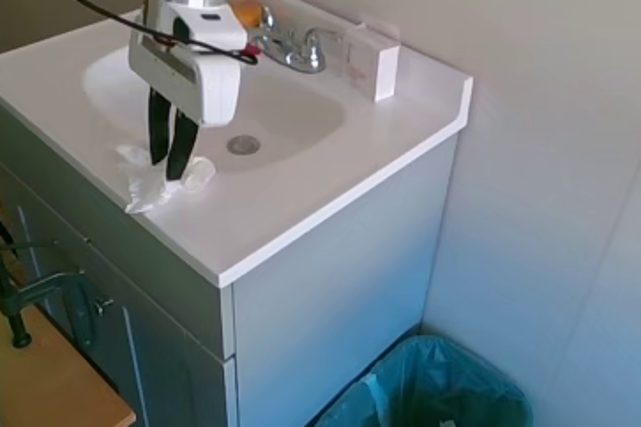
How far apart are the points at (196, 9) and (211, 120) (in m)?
0.117
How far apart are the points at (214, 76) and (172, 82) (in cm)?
7.9
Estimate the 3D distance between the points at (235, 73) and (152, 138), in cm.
17.2
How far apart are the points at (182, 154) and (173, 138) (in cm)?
2.1
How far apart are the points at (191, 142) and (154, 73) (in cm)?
9.1
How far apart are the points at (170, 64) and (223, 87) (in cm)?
8.6
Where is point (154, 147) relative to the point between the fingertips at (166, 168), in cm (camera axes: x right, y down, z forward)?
-1.6, -2.5, 0.6
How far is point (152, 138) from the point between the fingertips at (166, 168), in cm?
4.0
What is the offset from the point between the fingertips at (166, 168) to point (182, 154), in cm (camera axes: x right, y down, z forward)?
2.7, -1.7, -4.1
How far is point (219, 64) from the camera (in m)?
0.711
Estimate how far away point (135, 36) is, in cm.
83.2
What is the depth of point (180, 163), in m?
0.801
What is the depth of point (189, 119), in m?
0.769
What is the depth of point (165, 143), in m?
0.849
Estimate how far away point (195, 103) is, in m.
0.728
